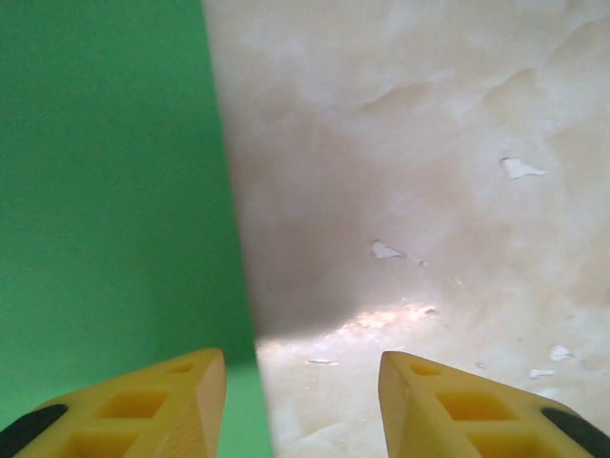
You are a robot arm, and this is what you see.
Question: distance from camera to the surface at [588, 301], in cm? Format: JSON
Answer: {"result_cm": 13.7}

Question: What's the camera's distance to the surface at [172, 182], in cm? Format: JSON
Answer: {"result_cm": 10.7}

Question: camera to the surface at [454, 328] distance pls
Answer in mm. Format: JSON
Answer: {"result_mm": 130}

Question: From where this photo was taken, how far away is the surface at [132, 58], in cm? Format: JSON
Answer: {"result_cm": 9.9}

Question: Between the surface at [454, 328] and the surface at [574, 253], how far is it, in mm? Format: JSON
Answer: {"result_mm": 51}

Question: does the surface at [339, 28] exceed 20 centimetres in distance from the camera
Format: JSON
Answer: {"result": false}

